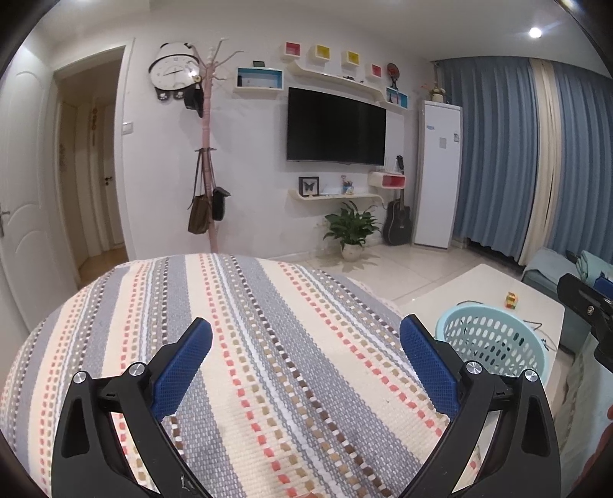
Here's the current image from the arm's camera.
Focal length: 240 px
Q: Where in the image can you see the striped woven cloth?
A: x=249, y=326
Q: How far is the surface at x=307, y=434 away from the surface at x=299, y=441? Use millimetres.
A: 9mm
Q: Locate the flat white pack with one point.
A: I'd need a view that shows the flat white pack, and this one doesn't.
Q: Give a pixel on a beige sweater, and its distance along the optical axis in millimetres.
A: I can't spot any beige sweater.
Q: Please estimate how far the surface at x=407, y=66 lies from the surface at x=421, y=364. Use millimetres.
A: 3256mm
